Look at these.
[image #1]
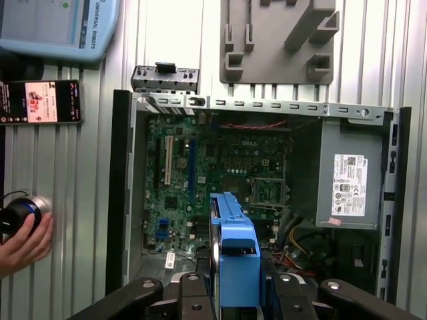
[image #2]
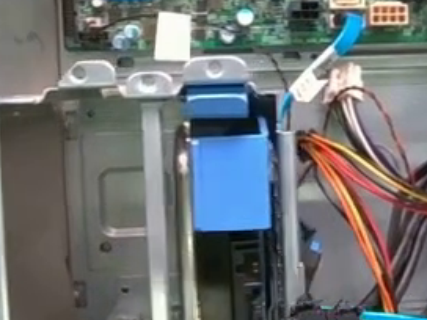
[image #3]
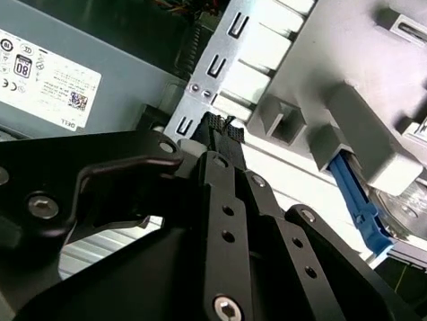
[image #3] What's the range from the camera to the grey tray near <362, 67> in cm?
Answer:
Estimated at 34.4 centimeters.
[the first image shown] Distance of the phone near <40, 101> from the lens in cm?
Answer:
Around 47.3 centimeters.
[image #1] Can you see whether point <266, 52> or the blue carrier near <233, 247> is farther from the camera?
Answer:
point <266, 52>
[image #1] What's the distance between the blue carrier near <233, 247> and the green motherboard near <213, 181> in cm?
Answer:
Looks like 33.4 centimeters.
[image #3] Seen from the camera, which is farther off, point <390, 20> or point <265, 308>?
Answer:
Farther: point <390, 20>
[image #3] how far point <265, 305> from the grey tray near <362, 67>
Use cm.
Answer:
Straight line: 31.9 centimeters.
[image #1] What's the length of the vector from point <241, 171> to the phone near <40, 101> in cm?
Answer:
Around 38.3 centimeters, point to point.
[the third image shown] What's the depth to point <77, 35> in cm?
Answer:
Looks like 18.4 centimeters.
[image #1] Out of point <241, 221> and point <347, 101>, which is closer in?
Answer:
It's point <241, 221>.
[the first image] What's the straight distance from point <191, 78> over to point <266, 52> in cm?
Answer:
Just about 19.8 centimeters.
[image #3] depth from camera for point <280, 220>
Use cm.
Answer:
About 10.3 centimeters.
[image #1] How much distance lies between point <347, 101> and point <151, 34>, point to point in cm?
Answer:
roughly 38.4 centimeters
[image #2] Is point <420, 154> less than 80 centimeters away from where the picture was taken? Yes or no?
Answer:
yes
